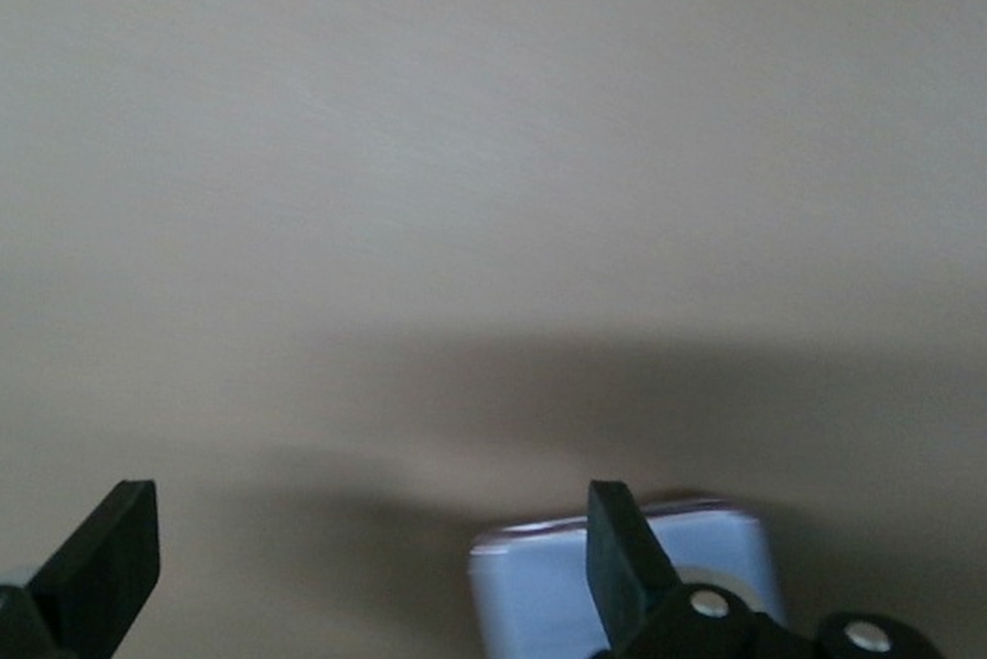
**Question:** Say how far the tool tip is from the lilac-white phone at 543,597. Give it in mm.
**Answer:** 75

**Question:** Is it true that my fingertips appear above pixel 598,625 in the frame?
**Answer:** yes

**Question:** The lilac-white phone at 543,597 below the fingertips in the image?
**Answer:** yes

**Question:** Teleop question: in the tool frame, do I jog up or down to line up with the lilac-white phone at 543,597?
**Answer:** down

